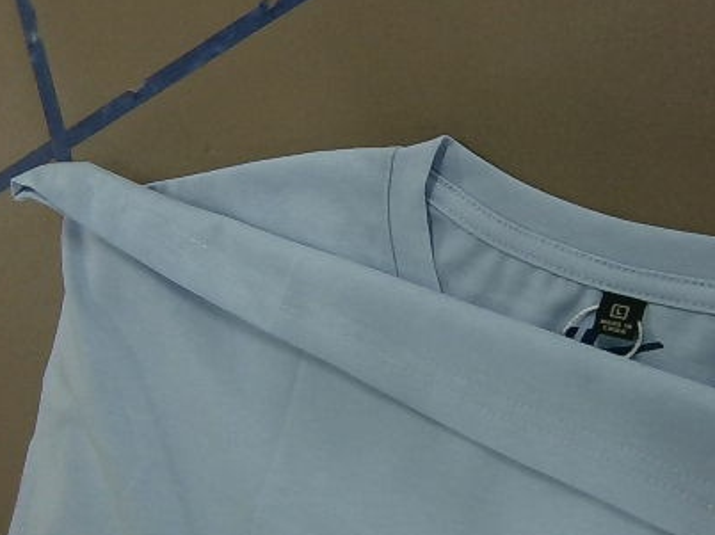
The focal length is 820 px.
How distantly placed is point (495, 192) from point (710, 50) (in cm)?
8.7

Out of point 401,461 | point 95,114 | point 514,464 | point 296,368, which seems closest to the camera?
point 514,464

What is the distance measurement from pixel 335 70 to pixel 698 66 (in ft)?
0.466

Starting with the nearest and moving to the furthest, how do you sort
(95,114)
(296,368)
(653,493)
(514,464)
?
(653,493), (514,464), (296,368), (95,114)

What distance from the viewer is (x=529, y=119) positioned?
0.295 m

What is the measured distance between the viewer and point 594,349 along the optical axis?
0.893 feet

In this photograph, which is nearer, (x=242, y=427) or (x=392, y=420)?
(x=392, y=420)

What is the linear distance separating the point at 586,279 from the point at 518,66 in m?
0.083

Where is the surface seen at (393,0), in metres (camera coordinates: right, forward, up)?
(0.015, 0.326, 0.105)

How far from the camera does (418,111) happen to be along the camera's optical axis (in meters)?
0.318

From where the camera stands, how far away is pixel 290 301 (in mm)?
335

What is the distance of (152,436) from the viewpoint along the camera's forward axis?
36.4 centimetres

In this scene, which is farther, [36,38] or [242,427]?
[36,38]

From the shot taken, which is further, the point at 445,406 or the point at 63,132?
the point at 63,132

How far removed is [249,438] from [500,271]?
0.409 ft

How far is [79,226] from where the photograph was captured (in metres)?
0.396

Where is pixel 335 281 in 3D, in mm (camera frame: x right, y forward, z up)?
(-9, 327, -6)

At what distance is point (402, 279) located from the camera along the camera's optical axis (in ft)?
1.028

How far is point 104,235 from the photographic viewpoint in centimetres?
38.3

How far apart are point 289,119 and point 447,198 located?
0.080m

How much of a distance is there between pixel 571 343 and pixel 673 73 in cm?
9.8

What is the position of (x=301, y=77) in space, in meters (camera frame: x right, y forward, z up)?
(-0.023, 0.344, 0.079)

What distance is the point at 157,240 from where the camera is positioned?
37.0cm
